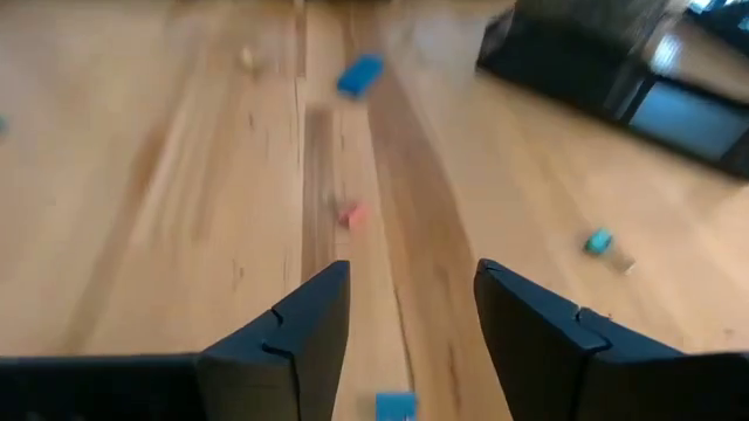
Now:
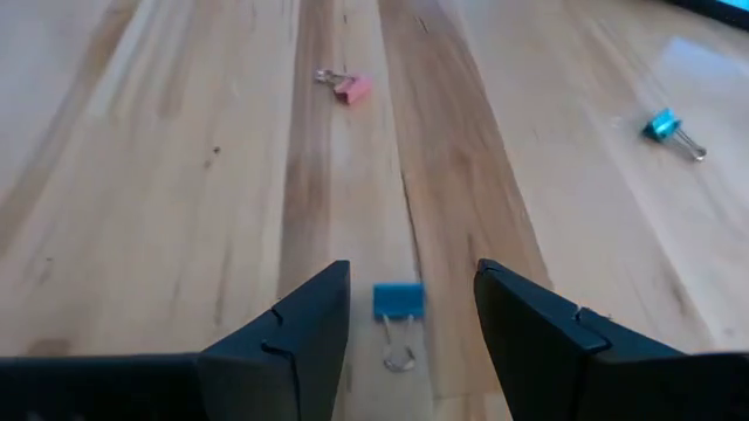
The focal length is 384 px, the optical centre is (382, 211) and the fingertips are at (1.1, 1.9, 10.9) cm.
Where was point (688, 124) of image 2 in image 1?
[621, 238]
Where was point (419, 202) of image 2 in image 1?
[410, 314]
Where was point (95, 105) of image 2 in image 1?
[137, 233]
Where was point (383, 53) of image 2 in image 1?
[375, 177]
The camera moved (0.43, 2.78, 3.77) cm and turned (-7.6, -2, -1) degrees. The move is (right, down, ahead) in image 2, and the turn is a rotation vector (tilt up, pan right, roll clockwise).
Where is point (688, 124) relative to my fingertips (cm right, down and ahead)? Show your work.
In image 1: (621, 238)
Lens distortion: small
Corrected for the turn = (621, 238) rotated by (7.6, 2, 1) degrees = (640, 191)
Parallax in y = 191 - 124 = 67 px
Pixels from centre = 191 - 211 = -20 px
Depth = (focal length * move down - pixels from centre * move ahead) / parallax = (384 * 2.78 - (-20) * 3.77) / 67 = (1067.52 - (-75.4)) / 67 = 1142.92 / 67 = 17.1 cm
Right of the camera ~ 13.8 cm
Down from the camera ~ -4.0 cm
Offset = (right, down, depth) - fingertips = (13.8, -4.0, 17.1) - (1.1, 1.9, 10.9) = (12.7, -5.9, 6.2) cm
Would closing now pinch that exact spot? no
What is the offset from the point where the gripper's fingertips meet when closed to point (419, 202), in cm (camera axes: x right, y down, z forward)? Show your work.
In image 1: (410, 314)
Lens distortion: small
Corrected for the turn = (410, 314) rotated by (7.6, 2, 1) degrees = (421, 262)
Parallax in y = 262 - 202 = 60 px
Pixels from centre = 262 - 211 = 51 px
Depth = (focal length * move down - pixels from centre * move ahead) / parallax = (384 * 2.78 - 51 * 3.77) / 60 = (1067.52 - 192.27) / 60 = 875.25 / 60 = 14.6 cm
Right of the camera = (x - centre x) * depth / focal length = (419 - 382) * 14.6 / 384 = 1.4 cm
Down from the camera = (y - centre y) * depth / focal length = (202 - 211) * 14.6 / 384 = -0.3 cm
Offset = (right, down, depth) - fingertips = (1.4, -0.3, 14.6) - (1.1, 1.9, 10.9) = (0.3, -2.2, 3.7) cm
Would closing now pinch that exact spot? no
